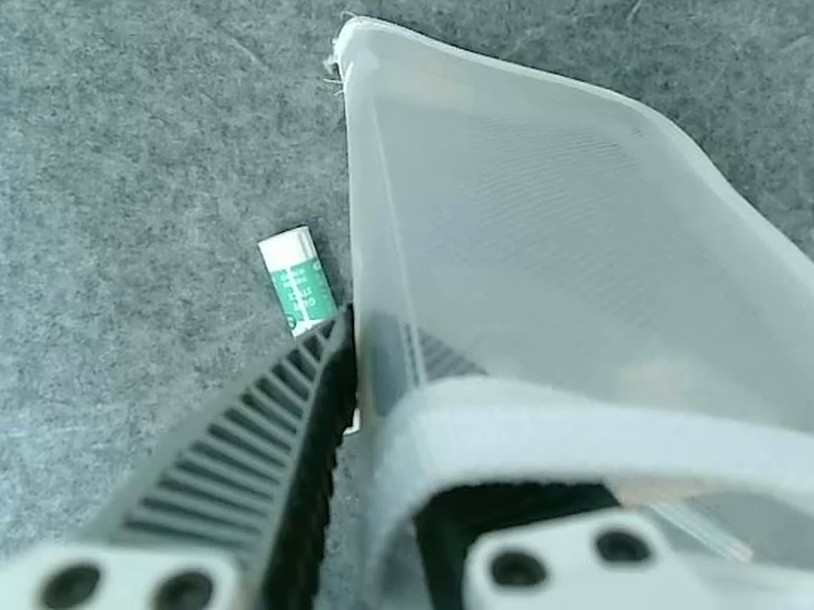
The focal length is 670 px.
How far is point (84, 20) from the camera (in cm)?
24.2
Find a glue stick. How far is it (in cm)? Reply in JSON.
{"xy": [298, 283], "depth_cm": 25.8}
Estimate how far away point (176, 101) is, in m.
0.249
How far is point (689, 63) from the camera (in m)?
0.263
